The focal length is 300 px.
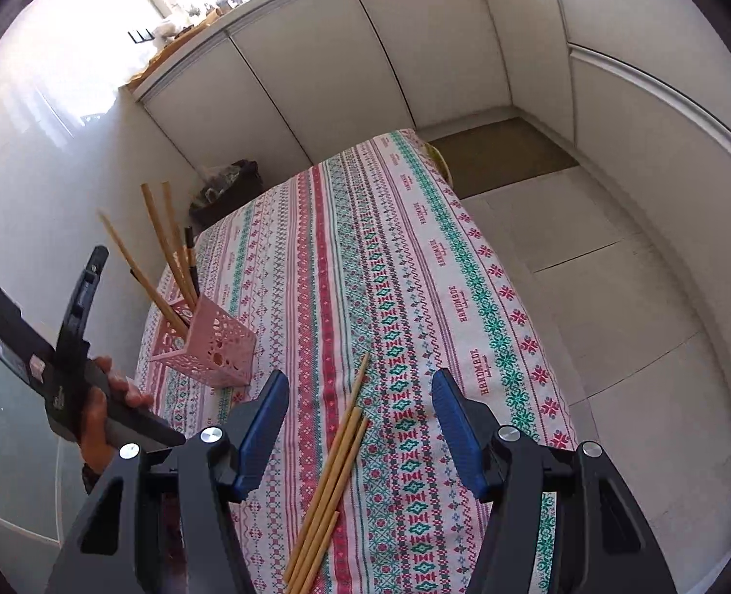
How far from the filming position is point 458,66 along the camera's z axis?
74.6 cm

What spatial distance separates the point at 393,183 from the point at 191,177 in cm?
88.8

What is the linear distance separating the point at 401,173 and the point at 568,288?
0.430 meters

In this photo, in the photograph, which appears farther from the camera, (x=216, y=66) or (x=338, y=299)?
(x=216, y=66)

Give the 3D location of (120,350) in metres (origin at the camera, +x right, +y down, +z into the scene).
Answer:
(-0.549, 0.116, 0.496)

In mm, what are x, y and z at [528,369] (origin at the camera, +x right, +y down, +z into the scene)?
(130, 57, 208)

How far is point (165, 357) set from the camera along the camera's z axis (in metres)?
0.249

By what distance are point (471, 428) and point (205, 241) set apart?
618 millimetres

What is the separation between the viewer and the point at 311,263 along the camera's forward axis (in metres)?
0.384

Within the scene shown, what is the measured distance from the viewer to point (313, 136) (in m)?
0.928

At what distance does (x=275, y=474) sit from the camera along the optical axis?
240 mm

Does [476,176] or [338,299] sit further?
[476,176]

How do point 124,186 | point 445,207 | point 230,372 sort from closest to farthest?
1. point 230,372
2. point 445,207
3. point 124,186

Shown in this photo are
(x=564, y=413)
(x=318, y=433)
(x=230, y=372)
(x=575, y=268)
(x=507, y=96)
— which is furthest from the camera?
(x=507, y=96)

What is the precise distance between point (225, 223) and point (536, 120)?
1025mm

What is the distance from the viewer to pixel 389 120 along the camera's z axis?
91.3 centimetres

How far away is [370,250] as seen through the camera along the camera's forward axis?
0.355 meters

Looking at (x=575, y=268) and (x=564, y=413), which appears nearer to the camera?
(x=564, y=413)

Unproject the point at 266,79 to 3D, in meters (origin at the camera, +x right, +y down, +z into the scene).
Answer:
(-0.311, -0.695, 0.727)

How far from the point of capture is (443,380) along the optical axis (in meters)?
0.108

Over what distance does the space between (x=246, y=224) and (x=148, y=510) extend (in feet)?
1.734

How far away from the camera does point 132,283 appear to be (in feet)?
1.915

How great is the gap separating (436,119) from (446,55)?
0.257m
